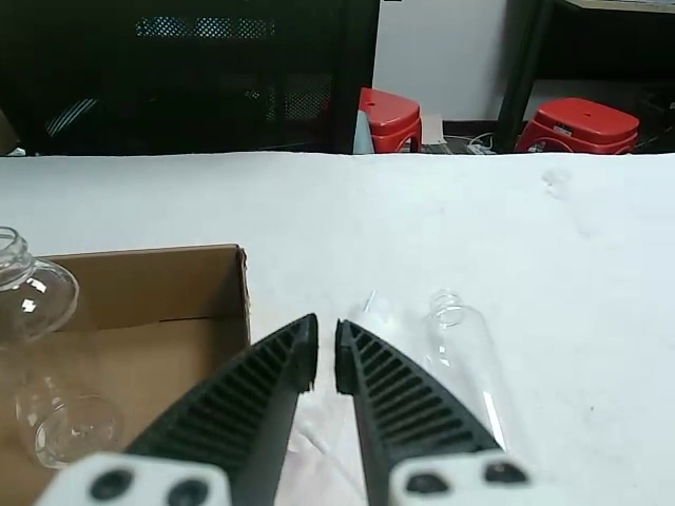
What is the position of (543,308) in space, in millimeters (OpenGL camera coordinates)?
(129, -36, -313)

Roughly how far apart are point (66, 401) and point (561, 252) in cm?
33.0

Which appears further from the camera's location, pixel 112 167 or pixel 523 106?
pixel 523 106

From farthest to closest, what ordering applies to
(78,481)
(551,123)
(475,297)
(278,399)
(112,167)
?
(551,123) → (112,167) → (475,297) → (278,399) → (78,481)

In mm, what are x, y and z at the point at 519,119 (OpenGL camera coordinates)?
(742, 579, -2059)

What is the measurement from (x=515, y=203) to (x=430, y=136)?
5.968 ft

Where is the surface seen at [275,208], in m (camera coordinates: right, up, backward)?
(-0.058, 0.037, -0.383)

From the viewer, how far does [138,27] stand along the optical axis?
483 millimetres

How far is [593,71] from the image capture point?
1.979 m

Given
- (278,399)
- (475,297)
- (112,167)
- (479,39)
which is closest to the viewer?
(278,399)

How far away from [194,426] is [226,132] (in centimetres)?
56.0

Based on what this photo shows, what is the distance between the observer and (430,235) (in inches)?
14.49

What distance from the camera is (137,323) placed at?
0.270 metres

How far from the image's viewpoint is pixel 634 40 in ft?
6.236

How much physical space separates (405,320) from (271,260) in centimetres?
10.4

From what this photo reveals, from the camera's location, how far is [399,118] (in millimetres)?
1395

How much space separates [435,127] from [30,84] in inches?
73.02

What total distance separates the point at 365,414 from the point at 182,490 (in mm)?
38

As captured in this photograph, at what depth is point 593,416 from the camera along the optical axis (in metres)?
0.250

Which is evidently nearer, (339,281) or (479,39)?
(339,281)

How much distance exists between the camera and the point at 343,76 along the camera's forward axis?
1.826 ft

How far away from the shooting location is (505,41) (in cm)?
203.8

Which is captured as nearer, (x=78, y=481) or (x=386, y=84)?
(x=78, y=481)
